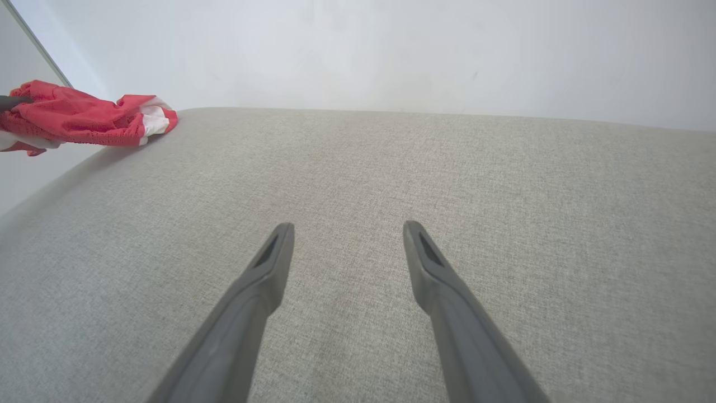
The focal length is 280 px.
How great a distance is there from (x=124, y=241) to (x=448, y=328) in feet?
0.898

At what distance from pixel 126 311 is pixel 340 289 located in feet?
0.489

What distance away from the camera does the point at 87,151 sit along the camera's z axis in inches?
33.72

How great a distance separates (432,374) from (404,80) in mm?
467

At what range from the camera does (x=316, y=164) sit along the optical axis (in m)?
0.258

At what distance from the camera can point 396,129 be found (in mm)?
298

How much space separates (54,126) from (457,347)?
1.559ft

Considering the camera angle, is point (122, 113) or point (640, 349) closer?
point (640, 349)

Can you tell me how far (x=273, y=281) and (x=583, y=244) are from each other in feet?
0.560

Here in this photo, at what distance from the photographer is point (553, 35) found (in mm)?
350

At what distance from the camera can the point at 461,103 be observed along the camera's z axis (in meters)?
0.456

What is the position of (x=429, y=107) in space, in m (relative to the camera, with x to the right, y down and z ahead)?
(0.125, -0.201, 0.482)

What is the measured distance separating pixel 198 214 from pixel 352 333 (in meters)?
0.174

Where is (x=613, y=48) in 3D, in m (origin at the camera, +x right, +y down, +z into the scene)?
(0.325, -0.221, 0.333)

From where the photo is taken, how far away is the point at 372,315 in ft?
0.484

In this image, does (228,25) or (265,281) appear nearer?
(265,281)

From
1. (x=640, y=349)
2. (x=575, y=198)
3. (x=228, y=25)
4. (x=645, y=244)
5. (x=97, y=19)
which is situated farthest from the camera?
(x=97, y=19)

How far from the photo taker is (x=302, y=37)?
0.490m

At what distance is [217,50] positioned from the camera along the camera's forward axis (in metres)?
0.581

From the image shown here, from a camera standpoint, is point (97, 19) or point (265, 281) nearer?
point (265, 281)

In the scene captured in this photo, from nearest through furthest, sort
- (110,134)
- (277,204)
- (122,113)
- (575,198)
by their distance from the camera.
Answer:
1. (575,198)
2. (277,204)
3. (110,134)
4. (122,113)

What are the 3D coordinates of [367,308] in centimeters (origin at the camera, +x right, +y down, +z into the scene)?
(0.4, 4.8, 15.1)

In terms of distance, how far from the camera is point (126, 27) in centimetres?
64.1
